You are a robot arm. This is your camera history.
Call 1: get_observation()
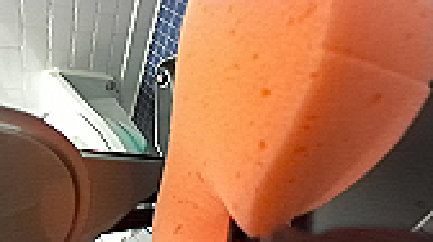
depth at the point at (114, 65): 42 in
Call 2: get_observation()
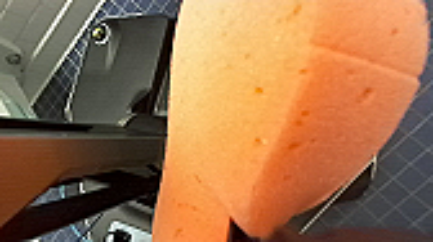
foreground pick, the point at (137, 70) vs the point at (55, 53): The point at (137, 70)
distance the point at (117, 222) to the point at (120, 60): 14 in
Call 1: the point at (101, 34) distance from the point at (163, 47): 10 in
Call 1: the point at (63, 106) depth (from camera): 32 in
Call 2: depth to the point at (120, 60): 21 in
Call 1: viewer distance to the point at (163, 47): 42 in
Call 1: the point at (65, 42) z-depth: 34 in
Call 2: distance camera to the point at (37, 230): 6 in
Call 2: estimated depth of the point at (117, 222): 18 in
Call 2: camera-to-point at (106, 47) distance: 22 in
